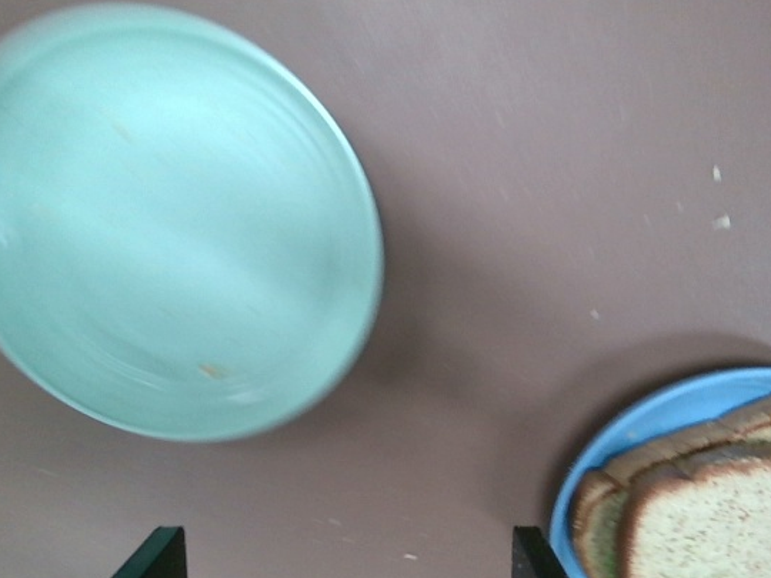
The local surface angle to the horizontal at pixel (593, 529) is 16°.
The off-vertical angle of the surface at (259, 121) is 79°.
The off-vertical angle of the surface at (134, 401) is 67°.
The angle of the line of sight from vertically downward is 17°.
